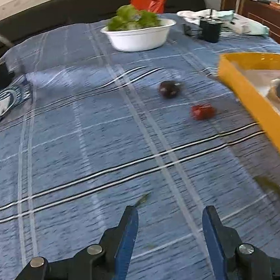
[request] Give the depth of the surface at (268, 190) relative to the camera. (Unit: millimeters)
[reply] 161 mm
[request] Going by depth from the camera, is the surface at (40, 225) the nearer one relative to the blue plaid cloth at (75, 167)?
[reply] yes
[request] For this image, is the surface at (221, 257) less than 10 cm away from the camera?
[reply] yes
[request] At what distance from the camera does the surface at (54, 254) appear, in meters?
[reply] 0.140 m
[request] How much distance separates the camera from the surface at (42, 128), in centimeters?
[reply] 25.0 cm
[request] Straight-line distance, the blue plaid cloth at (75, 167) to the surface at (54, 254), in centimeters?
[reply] 9.1 cm
